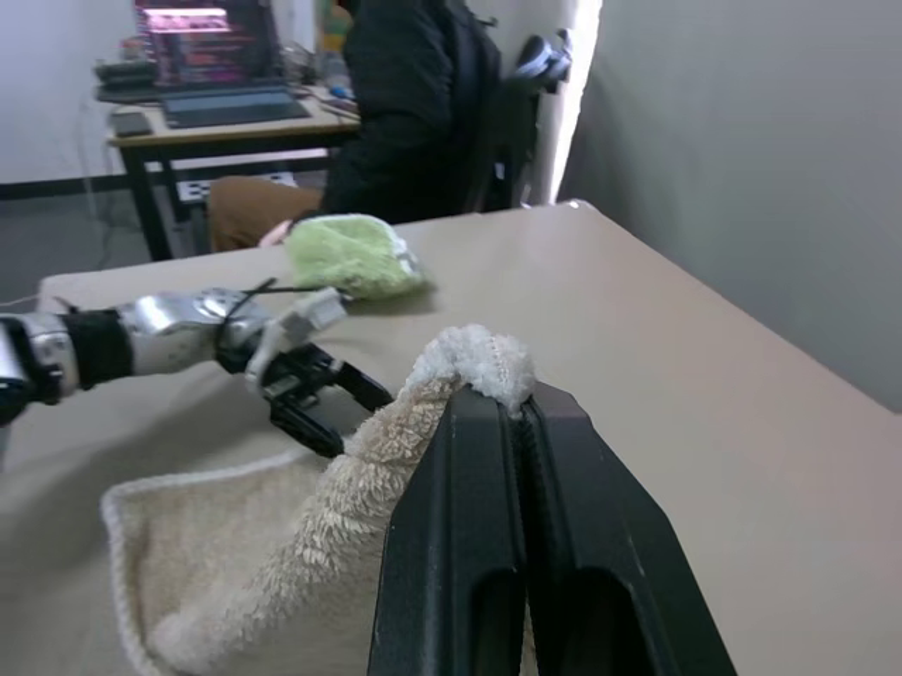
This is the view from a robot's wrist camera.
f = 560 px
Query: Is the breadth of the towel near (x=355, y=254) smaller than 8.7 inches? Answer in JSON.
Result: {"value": true}
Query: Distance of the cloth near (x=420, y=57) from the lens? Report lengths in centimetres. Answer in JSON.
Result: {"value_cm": 89.0}
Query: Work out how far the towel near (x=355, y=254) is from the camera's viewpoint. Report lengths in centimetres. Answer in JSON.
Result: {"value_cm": 61.1}
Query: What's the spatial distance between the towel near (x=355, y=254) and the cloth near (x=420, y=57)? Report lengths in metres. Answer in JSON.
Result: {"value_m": 0.462}
